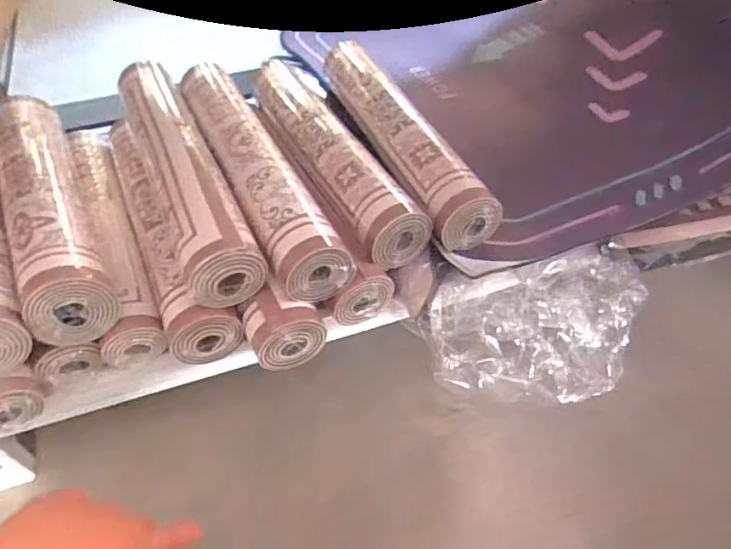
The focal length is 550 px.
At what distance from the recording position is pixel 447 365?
0.739 metres

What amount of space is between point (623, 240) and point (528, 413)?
0.300m

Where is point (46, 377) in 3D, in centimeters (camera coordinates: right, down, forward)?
(-39.3, 12.7, 67.4)

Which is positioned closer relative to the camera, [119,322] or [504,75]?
[119,322]

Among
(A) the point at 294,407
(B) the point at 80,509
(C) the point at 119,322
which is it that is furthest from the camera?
(A) the point at 294,407

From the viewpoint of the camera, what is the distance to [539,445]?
2.718ft

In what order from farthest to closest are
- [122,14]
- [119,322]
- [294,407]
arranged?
[122,14], [294,407], [119,322]

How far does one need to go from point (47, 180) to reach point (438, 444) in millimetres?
687

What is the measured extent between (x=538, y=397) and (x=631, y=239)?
0.282 metres

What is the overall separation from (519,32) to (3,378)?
105.5cm

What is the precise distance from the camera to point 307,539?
2.565 feet

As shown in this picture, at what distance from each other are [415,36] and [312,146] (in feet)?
1.707

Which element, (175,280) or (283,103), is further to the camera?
(283,103)

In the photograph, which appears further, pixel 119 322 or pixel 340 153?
pixel 340 153

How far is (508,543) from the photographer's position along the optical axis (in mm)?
776

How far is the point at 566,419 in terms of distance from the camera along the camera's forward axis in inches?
32.71

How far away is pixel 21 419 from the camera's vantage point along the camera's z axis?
65.9 centimetres

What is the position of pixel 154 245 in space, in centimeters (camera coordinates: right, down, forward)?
(-28.7, -4.0, 74.7)

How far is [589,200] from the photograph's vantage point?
0.837 meters

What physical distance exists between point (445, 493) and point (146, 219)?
59.3cm

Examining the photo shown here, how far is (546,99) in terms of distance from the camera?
3.298 ft

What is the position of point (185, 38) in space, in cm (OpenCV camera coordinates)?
(-53.1, -69.5, 161.4)

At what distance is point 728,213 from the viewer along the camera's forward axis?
941mm
